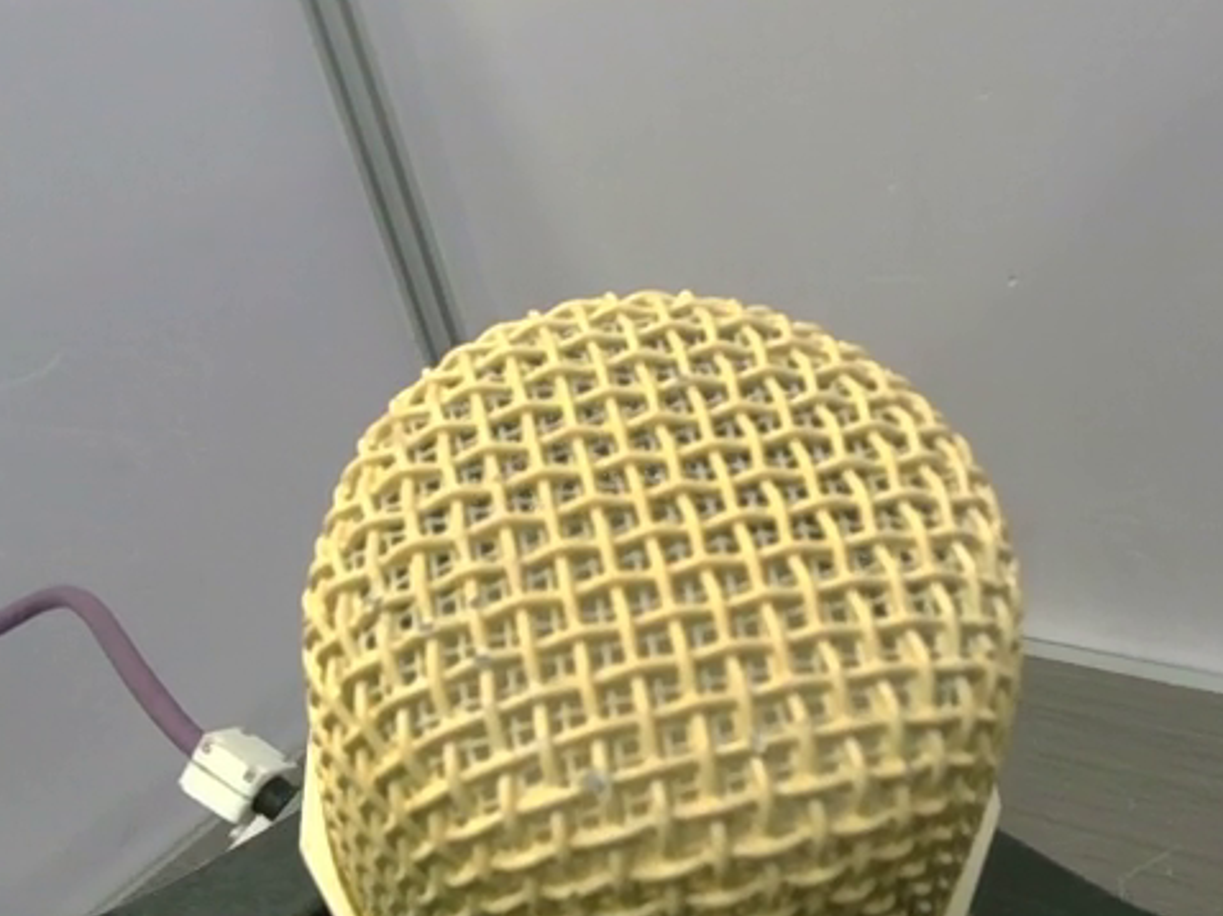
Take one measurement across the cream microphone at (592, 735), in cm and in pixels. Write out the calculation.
True span: about 4.4 cm
Edges: (311, 732), (1005, 741)
Apparent span = sqrt((1005 - 311)^2 + (741 - 732)^2) = 694 px
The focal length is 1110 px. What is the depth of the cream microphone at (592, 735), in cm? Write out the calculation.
Distance = focal length * true span / apparent span = 1110 * 4.4 / 694 = 7.0 cm
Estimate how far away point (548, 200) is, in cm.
79.3
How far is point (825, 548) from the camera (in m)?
0.068
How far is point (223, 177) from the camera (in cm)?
75.6
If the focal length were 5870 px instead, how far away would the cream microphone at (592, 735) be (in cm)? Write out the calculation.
Distance = focal length * true span / apparent span = 5870 * 4.4 / 694 = 37.2 cm
